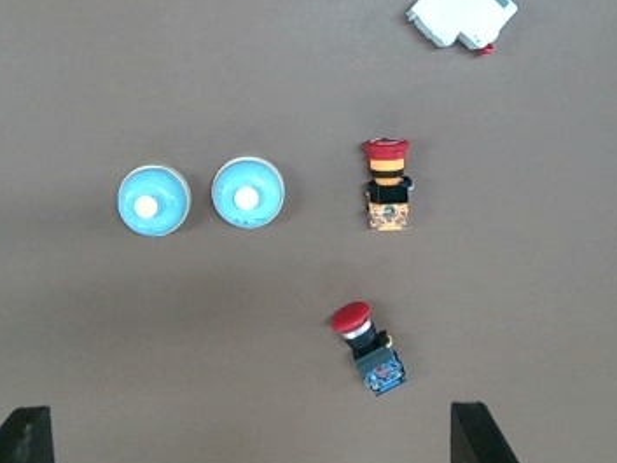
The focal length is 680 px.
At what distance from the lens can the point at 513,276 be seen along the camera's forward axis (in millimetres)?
622

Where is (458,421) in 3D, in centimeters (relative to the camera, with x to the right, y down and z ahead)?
(3.0, 3.8, 14.2)

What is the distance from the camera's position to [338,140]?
23.48 inches

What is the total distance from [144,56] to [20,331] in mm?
281

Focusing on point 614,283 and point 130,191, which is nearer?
point 130,191

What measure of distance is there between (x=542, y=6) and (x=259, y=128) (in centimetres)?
26.7

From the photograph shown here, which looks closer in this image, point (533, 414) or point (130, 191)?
point (130, 191)

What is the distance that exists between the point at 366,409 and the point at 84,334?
0.892ft

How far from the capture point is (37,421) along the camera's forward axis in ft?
0.475

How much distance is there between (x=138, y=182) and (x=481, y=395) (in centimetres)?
36.9

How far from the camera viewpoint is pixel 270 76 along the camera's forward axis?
58.4cm

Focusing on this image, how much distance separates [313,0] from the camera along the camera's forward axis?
1.868 ft

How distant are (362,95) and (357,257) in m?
0.146

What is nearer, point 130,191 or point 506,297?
point 130,191

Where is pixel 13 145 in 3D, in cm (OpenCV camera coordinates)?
(-26.6, -7.7, 59.7)

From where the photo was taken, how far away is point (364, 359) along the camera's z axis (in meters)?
0.612

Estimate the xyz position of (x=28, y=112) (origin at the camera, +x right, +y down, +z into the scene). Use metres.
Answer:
(-0.250, -0.107, 0.591)

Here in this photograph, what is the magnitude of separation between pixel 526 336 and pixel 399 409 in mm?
136

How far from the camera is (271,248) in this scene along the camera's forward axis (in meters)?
0.618

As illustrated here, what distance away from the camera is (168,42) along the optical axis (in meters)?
0.578

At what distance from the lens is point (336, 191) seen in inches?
23.87
